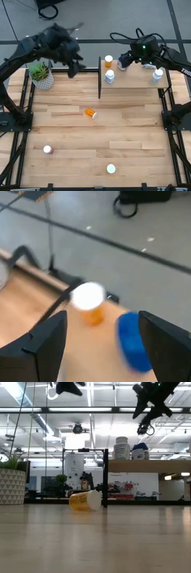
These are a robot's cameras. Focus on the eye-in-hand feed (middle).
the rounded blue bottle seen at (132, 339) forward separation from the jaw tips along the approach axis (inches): 2.3
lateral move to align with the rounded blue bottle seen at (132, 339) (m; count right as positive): +0.037
